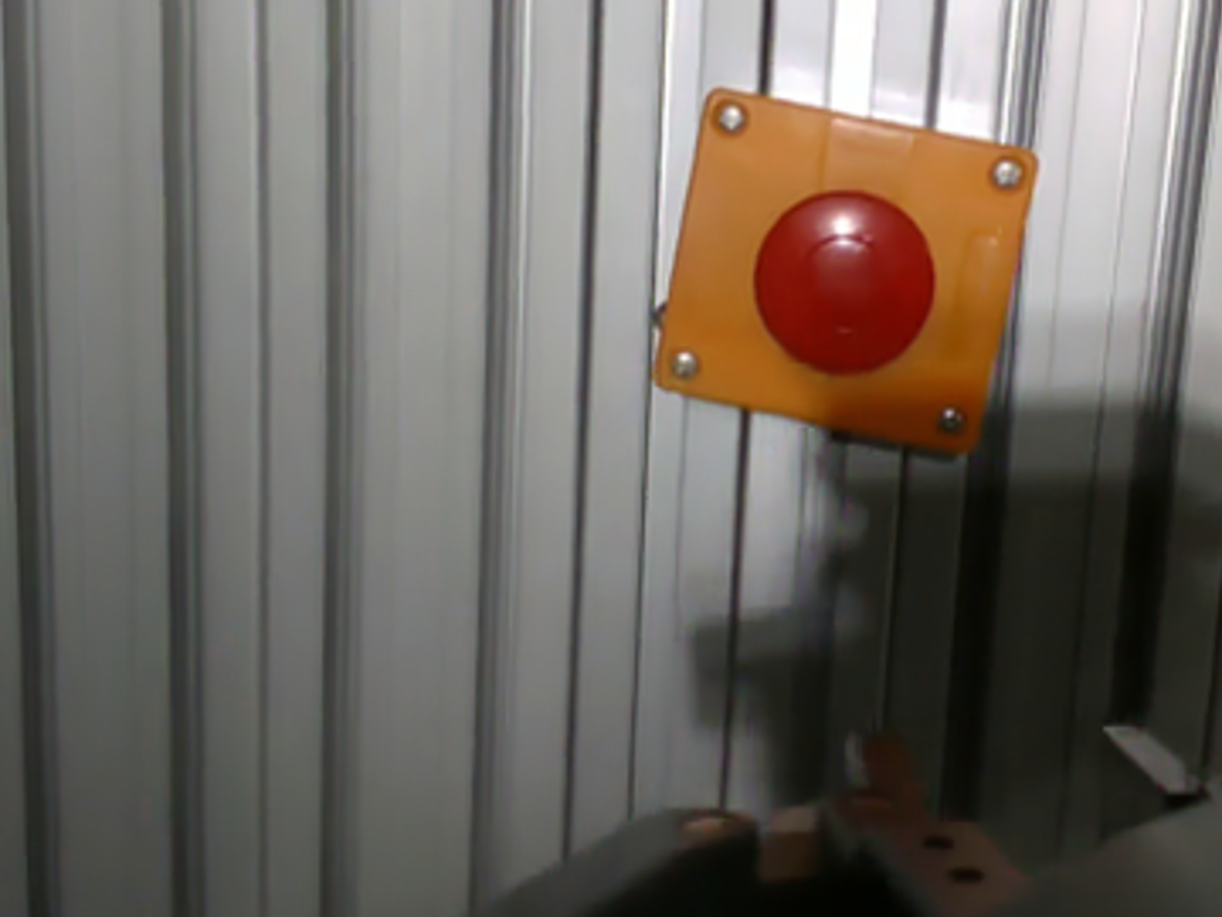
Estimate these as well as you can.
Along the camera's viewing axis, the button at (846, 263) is 0.33 m out.
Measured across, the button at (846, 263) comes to 0.04 m.
